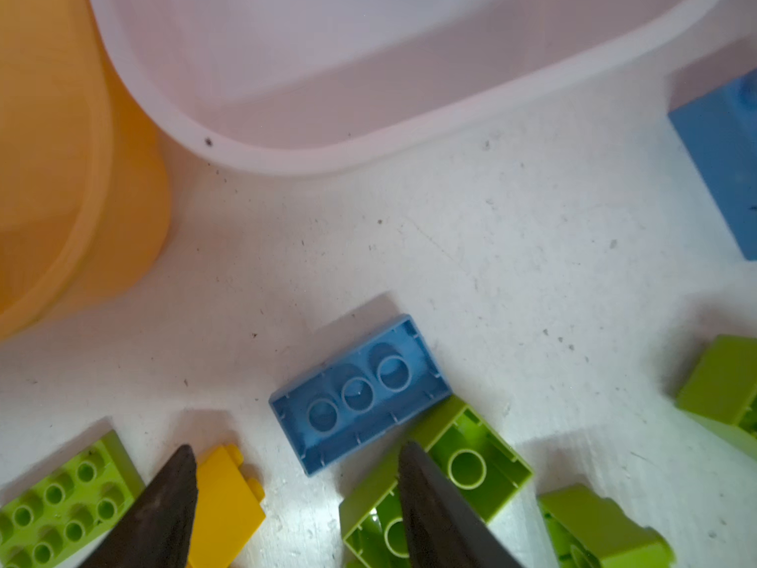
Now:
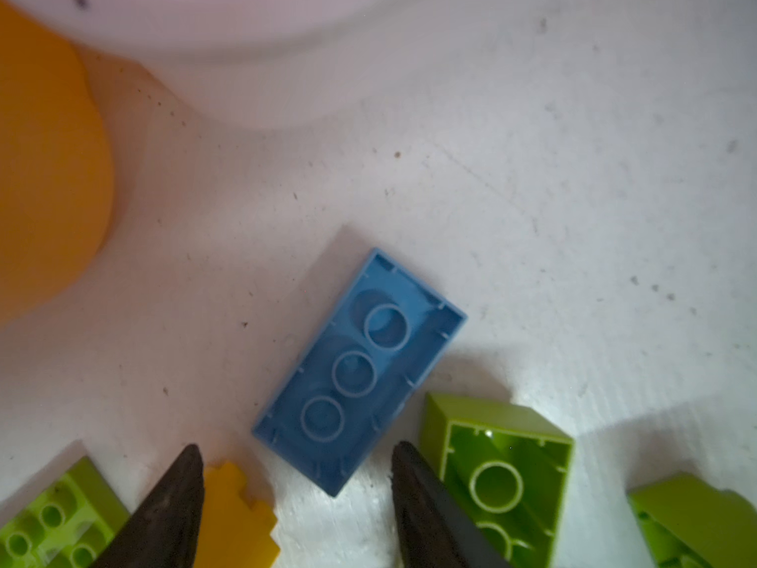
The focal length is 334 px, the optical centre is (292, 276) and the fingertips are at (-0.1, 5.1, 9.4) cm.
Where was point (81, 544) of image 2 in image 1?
[105, 498]
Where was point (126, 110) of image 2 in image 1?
[184, 165]
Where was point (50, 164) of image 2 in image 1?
[143, 208]
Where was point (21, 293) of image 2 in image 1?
[98, 293]
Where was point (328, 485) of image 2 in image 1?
[309, 470]
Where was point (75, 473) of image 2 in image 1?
[105, 441]
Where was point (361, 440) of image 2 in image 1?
[345, 444]
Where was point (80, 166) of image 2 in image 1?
[155, 208]
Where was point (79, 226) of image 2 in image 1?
[146, 249]
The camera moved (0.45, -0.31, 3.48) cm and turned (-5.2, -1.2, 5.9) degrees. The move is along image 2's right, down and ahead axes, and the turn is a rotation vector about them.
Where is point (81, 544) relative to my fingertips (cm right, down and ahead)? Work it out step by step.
Same point in image 1: (105, 498)
Lens distortion: small
Without the rotation = (105, 498) rotated by (5.2, 1.2, -5.9) degrees = (145, 471)
Shift in y = 471 - 544 = -73 px
Pixels from centre = 471 - 276 = 195 px
Depth = (focal length * move down - pixels from centre * move ahead) / shift = (334 * (-0.31) - 195 * 3.48) / (-73) = (-103.54 - 678.6) / (-73) = -782.14 / (-73) = 10.7 cm
Right of the camera: about -6.8 cm
Down from the camera: about 8.0 cm
From the fingertips = (right, down, depth) - fingertips = (-6.8, 8.0, 10.7) - (-0.1, 5.1, 9.4) = (-6.7, 2.9, 1.3) cm
Would the fingertips close on that exact spot? no
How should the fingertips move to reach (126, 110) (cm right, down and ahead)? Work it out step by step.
Same point in image 1: (184, 165)
Lens distortion: small
Without the rotation = (184, 165) rotated by (5.2, 1.2, -5.9) degrees = (176, 143)
Shift in x = 176 - 126 = 50 px
Pixels from centre = 176 - 292 = -116 px
Depth = (focal length * move right - pixels from centre * move ahead) / shift = (334 * 0.45 - (-116) * 3.48) / 50 = (150.3 - (-403.68)) / 50 = 553.98 / 50 = 11.1 cm
Right of the camera: about -5.5 cm
Down from the camera: about -5.2 cm
From the fingertips = (right, down, depth) - fingertips = (-5.5, -5.2, 11.1) - (-0.1, 5.1, 9.4) = (-5.4, -10.3, 1.7) cm
Would the fingertips close on that exact spot? no
